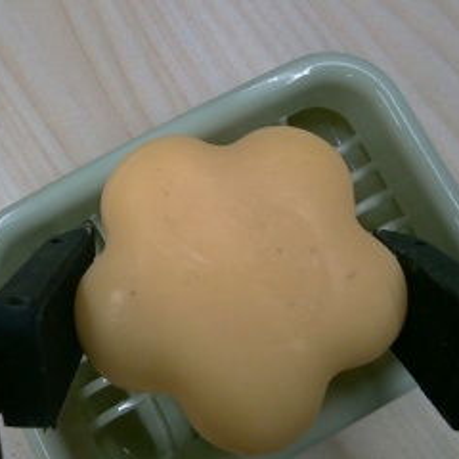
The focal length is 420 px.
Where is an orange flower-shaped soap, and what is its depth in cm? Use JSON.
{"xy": [241, 293], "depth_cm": 7.1}
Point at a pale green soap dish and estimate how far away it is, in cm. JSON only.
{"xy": [327, 94], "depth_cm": 11.4}
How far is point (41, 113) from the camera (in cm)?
14.0
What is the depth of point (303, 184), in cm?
7.6
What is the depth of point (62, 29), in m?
0.144
